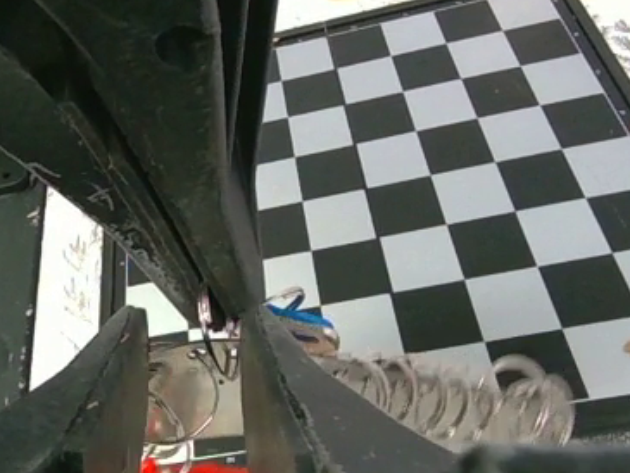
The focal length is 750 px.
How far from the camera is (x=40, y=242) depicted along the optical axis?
472mm

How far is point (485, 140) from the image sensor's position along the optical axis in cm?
44.3

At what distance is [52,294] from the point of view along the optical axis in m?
0.446

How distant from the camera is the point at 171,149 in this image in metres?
0.115

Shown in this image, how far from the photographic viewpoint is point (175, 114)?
10.9cm

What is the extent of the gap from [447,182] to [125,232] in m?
0.317

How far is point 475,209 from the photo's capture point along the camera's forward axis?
41.5cm

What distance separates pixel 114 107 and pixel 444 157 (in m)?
0.349

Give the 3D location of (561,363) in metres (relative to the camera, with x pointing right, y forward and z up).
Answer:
(0.109, 0.359, -0.057)

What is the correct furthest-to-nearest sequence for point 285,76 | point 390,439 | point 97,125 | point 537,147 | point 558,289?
point 285,76, point 537,147, point 558,289, point 97,125, point 390,439

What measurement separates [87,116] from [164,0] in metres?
0.028

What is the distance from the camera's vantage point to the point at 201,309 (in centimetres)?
15.3

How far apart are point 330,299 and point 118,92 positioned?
297mm

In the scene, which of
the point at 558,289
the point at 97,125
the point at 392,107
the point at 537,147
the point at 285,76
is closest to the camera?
the point at 97,125

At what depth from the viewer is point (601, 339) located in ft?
1.193

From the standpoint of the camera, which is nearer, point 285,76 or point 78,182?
point 78,182

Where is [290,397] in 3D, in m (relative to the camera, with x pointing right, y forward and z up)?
(-0.003, 0.096, -0.021)

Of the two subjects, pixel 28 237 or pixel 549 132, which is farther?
pixel 28 237

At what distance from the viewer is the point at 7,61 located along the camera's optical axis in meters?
0.093

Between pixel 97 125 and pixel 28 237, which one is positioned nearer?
pixel 97 125

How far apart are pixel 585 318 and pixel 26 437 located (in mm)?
332

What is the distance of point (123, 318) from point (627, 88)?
397 millimetres

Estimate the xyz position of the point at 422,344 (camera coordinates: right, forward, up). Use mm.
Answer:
(49, 373, -52)
